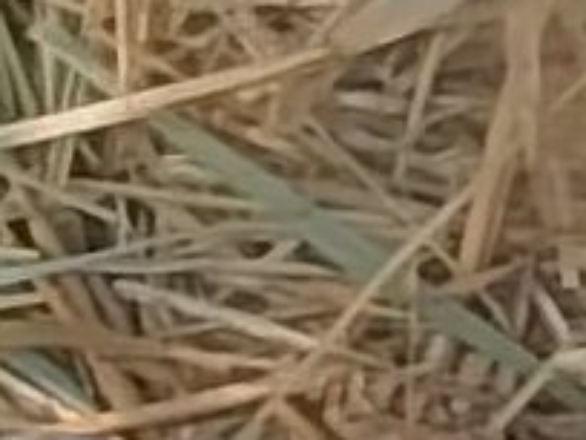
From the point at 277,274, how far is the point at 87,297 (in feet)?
0.293

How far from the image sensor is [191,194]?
0.824 m

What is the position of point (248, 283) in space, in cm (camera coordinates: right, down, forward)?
(-2.1, 2.9, 82.7)

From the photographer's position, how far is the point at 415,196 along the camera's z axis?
83.3 centimetres

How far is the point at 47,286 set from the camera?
793mm

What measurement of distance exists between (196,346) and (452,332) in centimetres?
11.6

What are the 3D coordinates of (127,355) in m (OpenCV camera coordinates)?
(-0.074, 0.061, 0.795)

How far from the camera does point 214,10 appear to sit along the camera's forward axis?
0.795m

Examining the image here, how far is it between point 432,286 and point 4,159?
0.202 m

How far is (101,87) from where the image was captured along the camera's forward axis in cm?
77.5

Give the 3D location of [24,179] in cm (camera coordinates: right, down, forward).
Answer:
(-11.9, -1.8, 78.3)

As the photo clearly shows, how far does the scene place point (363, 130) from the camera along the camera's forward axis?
0.825 metres

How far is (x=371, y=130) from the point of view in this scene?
32.53 inches

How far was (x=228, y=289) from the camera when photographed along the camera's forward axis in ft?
2.725

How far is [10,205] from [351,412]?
0.184m

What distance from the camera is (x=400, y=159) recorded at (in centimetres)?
82.1
